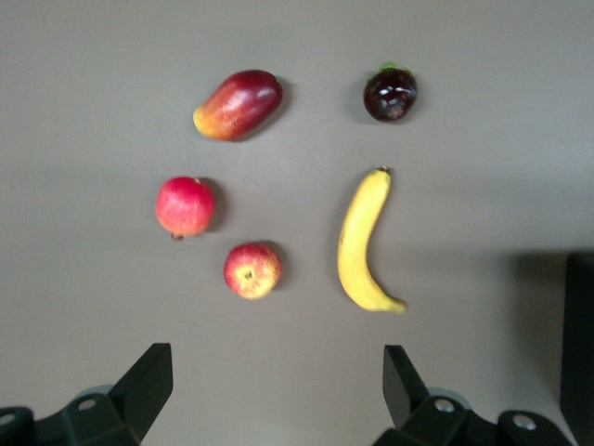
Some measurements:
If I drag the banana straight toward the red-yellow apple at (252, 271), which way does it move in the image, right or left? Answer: left
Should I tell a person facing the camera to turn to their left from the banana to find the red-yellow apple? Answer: no
